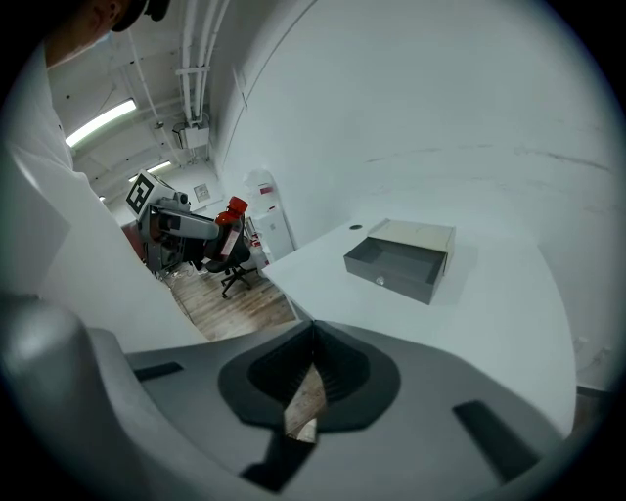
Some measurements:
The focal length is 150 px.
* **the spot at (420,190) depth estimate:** 49 centimetres
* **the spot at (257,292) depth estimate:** 162 centimetres
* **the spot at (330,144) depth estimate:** 70 centimetres
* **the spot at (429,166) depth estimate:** 42 centimetres
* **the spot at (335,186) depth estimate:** 82 centimetres
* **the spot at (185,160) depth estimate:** 290 centimetres
